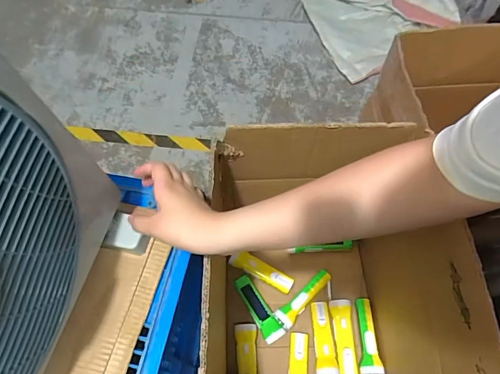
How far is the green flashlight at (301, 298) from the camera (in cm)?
93.5
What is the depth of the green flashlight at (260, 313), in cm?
91.8
